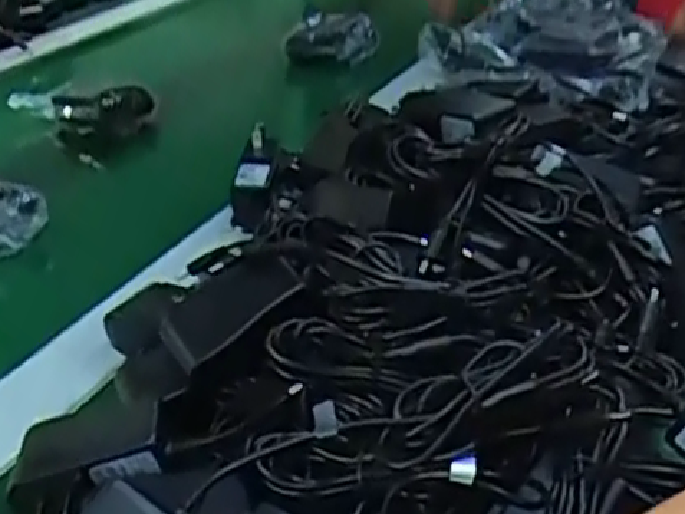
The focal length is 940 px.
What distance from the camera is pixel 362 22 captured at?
1084 millimetres

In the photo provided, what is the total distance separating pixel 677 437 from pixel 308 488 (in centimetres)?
16.0

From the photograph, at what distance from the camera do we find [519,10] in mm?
1035

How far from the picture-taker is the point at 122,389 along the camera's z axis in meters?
0.471

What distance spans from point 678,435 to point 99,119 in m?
0.597

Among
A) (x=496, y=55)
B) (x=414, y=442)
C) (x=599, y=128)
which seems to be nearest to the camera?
(x=414, y=442)

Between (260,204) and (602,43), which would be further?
(602,43)

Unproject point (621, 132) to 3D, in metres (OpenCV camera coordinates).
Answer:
(0.207, -0.092, 0.708)

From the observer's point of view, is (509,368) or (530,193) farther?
(530,193)

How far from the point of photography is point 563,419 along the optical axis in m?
0.389

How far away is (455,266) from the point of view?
0.470 meters

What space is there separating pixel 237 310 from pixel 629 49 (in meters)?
0.576

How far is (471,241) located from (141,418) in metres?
0.187

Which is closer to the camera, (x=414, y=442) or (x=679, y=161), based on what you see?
(x=414, y=442)

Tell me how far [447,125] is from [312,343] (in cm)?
24.5

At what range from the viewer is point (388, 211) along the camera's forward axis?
20.59 inches

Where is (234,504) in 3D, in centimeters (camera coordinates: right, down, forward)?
(-4.6, 10.5, 39.7)

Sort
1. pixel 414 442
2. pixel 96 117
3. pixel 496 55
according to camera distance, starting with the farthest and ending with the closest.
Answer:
pixel 496 55, pixel 96 117, pixel 414 442

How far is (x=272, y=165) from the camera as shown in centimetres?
67.9

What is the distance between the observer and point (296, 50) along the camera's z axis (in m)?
1.123

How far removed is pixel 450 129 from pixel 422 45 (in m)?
0.473

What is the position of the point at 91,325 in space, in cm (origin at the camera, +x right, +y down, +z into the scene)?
(-14.8, 4.0, 54.7)

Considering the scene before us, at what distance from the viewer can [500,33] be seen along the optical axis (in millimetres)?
1011
